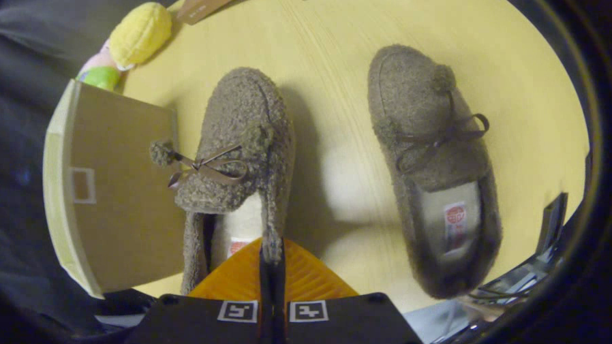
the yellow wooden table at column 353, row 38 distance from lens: 23 centimetres
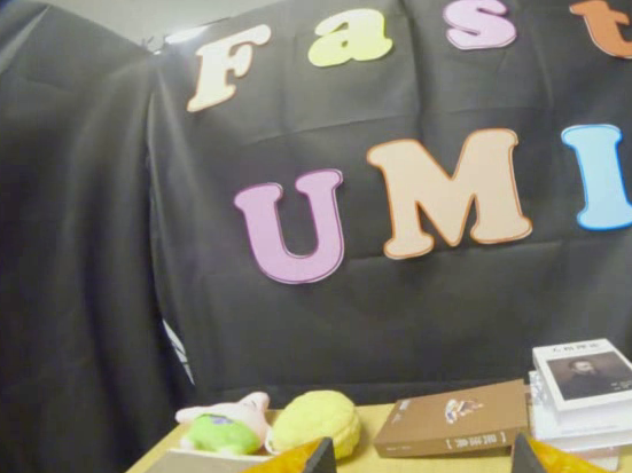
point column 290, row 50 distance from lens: 110 centimetres
